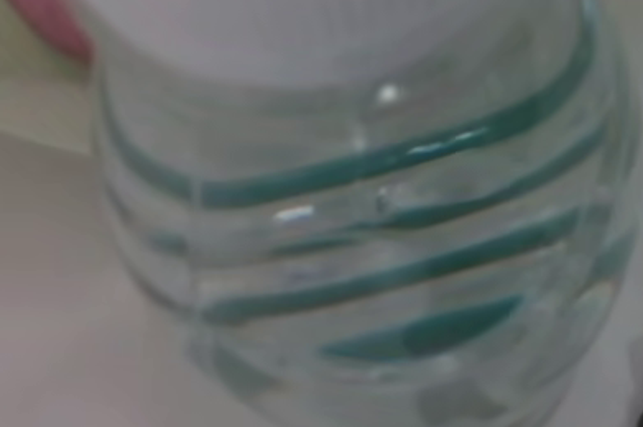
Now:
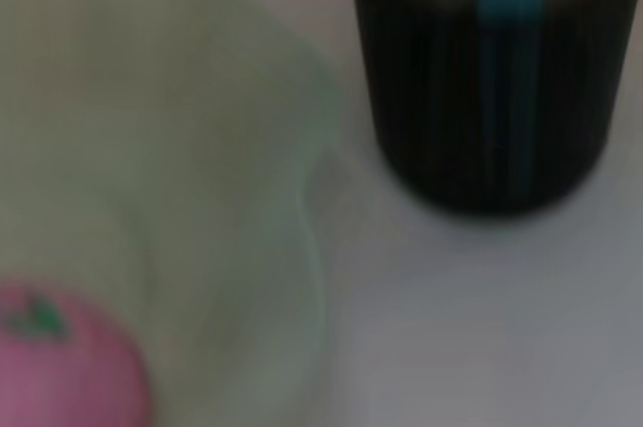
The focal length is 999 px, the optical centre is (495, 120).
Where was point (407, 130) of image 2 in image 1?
out of view
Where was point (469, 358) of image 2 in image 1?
out of view
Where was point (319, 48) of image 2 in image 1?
out of view
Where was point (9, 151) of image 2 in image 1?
out of view
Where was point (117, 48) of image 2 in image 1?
out of view
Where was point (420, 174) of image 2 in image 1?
out of view
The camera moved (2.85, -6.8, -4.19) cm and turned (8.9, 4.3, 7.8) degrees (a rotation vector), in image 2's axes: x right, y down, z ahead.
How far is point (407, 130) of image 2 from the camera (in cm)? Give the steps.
Same point in image 1: out of view, so can't triangulate
Depth ≈ 29.5 cm
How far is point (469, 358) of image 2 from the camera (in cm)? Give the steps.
Same point in image 1: out of view, so can't triangulate
Depth ≈ 29.8 cm
